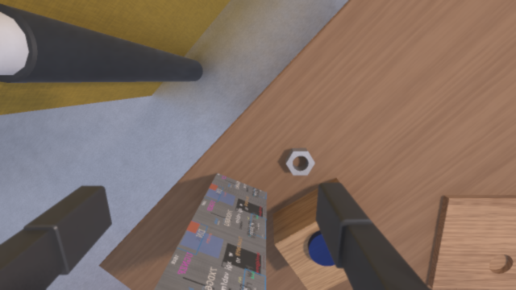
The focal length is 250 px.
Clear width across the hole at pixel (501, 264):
32 millimeters
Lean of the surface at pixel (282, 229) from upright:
0 deg
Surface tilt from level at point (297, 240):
0 deg
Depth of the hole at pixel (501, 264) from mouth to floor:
8 millimeters
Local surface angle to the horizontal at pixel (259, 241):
90 deg
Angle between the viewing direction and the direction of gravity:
14 deg
